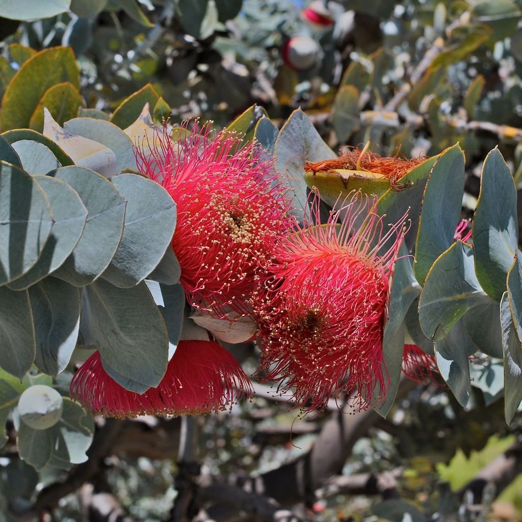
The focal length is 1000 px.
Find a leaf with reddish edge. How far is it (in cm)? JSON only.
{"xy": [495, 225], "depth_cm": 38.7}
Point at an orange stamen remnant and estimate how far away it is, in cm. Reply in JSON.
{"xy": [368, 163], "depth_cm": 42.4}
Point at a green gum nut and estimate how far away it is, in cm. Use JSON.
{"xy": [345, 183], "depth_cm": 39.9}
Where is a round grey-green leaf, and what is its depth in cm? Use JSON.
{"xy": [95, 225], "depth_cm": 34.5}
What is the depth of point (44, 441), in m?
0.498
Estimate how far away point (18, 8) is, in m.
0.414
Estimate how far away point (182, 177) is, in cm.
40.0
